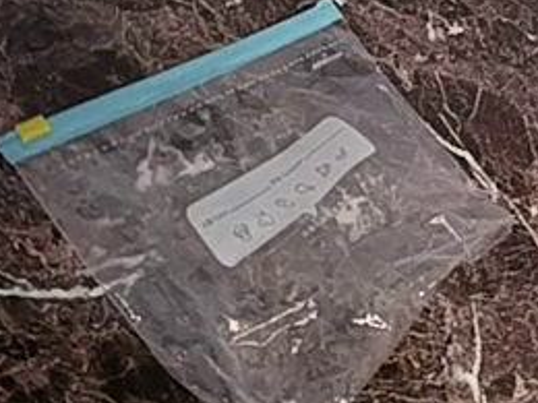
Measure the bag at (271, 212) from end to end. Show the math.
Physical size ≈ 18.5 cm
Edges: (160, 75), (387, 354)
Size in the image = √((387 − 160)² + (354 − 75)²) = 360 px
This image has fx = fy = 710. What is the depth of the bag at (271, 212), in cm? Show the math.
Depth = focal length × physical size ÷ size in the image = 710 × 18.5 ÷ 360 = 36.5 cm
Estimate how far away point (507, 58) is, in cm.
50.5
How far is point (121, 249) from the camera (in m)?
0.31
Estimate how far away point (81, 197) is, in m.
0.31
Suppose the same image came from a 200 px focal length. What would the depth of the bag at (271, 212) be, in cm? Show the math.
Depth = focal length × physical size ÷ size in the image = 200 × 18.5 ÷ 360 = 10.3 cm
